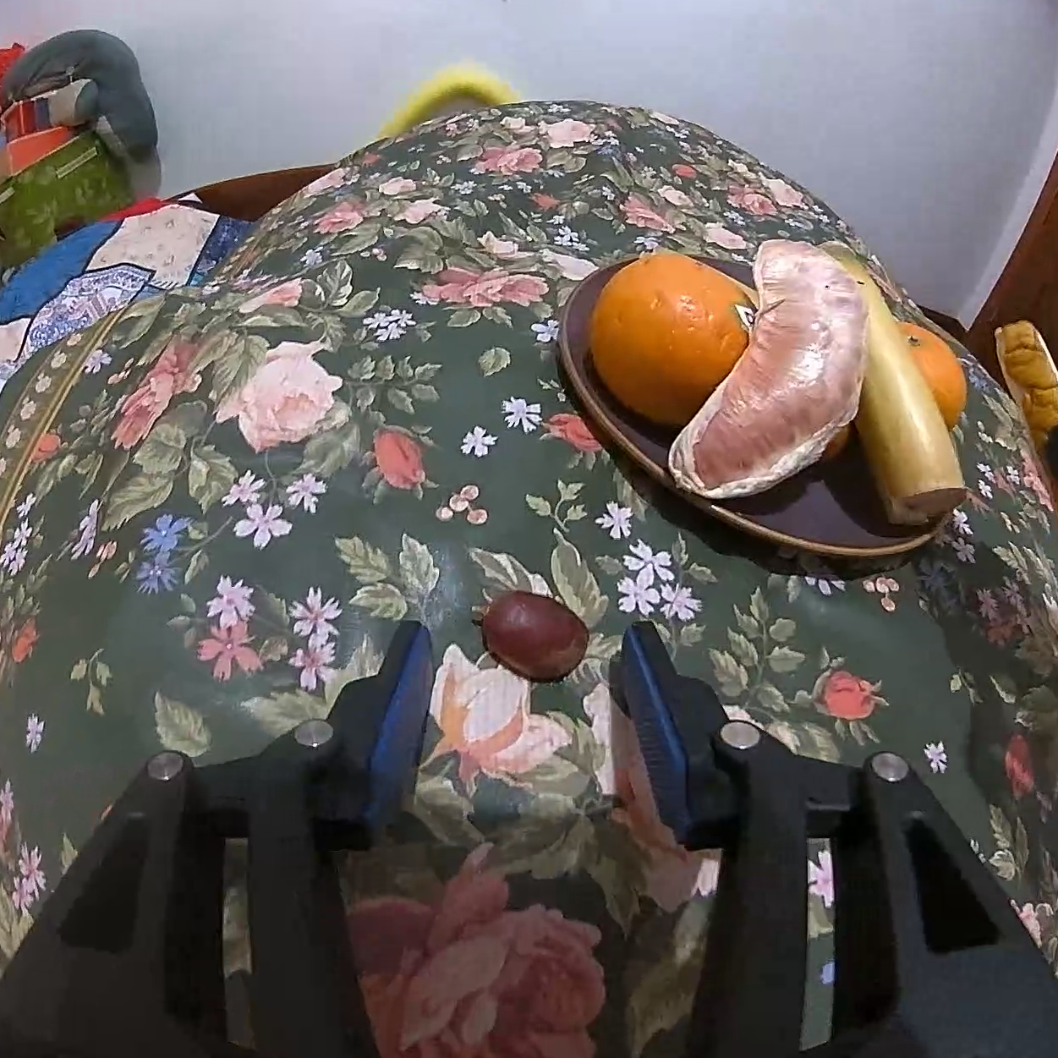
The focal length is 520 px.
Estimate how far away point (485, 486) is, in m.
0.158
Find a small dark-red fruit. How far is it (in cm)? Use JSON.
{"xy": [536, 636], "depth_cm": 12.3}
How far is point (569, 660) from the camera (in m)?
0.124
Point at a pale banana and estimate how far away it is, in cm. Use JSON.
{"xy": [900, 399], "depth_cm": 14.5}
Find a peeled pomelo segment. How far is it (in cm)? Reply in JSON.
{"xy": [781, 399], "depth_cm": 14.1}
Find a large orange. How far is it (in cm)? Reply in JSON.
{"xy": [663, 340], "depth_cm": 15.5}
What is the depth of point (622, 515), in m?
0.163
